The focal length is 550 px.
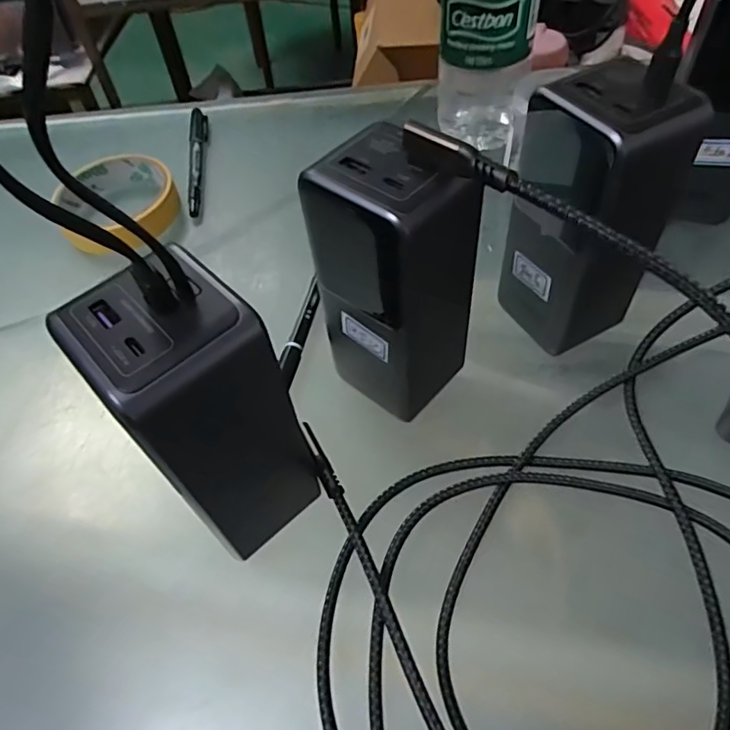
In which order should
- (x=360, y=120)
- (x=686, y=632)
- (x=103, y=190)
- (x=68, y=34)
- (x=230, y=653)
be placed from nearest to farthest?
(x=686, y=632) < (x=103, y=190) < (x=360, y=120) < (x=230, y=653) < (x=68, y=34)

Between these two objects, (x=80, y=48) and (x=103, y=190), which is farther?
(x=80, y=48)

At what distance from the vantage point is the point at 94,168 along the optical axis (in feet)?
1.35

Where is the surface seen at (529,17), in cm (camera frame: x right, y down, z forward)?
(10.5, -22.2, 35.4)

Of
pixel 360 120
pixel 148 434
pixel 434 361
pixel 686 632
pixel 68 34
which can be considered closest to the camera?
pixel 148 434

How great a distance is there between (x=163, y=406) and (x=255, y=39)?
2039 millimetres

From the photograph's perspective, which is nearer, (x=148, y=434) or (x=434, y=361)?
(x=148, y=434)

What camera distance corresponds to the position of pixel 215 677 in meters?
0.51

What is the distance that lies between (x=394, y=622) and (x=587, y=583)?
0.22 meters

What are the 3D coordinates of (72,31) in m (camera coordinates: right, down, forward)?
(-0.542, -0.618, 1.026)

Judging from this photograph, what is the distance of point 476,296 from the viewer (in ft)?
1.20

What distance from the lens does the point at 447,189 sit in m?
0.19

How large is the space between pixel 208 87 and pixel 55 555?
1363mm

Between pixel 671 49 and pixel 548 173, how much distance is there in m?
0.07

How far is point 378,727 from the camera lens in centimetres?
19.8

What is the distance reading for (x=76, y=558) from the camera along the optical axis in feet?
1.44

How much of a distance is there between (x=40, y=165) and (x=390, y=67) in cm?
51.2

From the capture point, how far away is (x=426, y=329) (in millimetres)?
235

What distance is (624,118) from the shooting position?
8.11 inches

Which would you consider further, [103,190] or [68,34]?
[68,34]

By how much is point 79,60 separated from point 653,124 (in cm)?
119.0

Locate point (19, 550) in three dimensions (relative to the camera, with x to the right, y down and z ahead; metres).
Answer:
(-0.253, 0.136, 0.406)

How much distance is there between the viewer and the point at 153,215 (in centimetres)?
38.0
